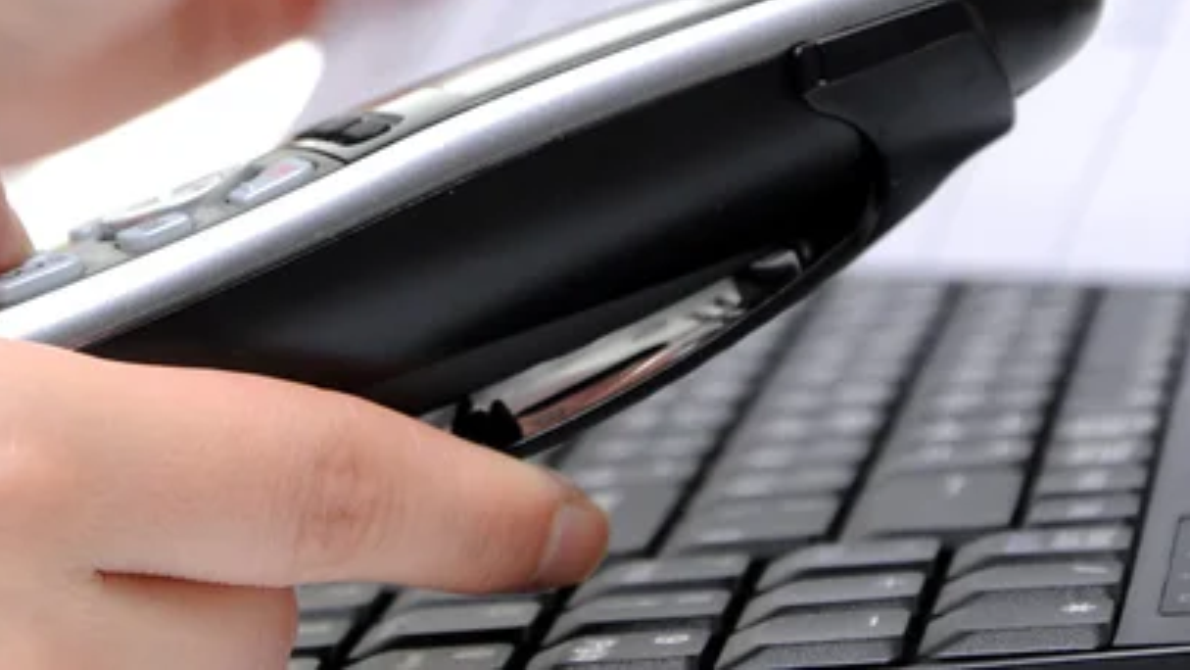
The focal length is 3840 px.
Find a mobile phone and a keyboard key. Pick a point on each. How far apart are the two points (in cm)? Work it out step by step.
Mobile phone: pixel (586, 183), depth: about 37.3 cm
Keyboard key: pixel (1029, 580), depth: about 36.5 cm
Gap in the image plane: about 5.6 cm
Depth gap = 37.3 - 36.5 = 0.8 cm
Total distance = sqrt(gap in the image plane^2 + depth gap^2) = sqrt(5.6^2 + 0.8^2) = 5.7 cm
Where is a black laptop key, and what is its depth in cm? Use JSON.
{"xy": [644, 612], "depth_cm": 37.5}
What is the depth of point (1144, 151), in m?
0.51
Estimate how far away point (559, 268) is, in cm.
37.5
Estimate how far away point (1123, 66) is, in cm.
52.0
